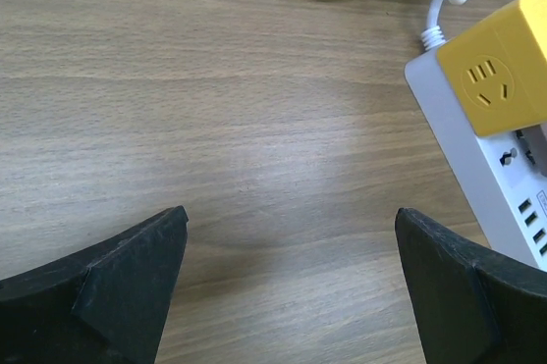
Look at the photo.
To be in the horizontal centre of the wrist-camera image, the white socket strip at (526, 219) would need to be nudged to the left.
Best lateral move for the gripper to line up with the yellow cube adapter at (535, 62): right.
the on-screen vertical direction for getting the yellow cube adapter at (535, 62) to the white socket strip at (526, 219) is down
